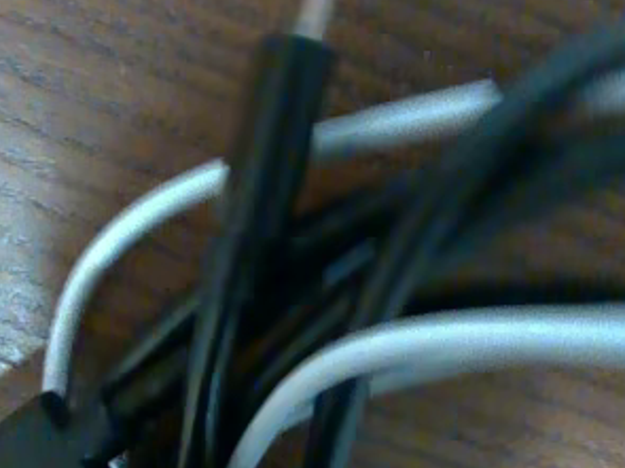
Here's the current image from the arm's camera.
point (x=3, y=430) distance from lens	7.8cm
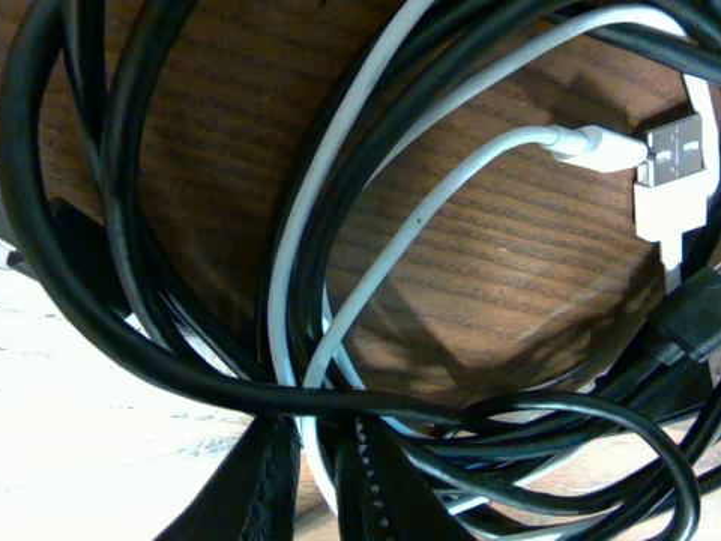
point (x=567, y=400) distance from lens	11.7cm
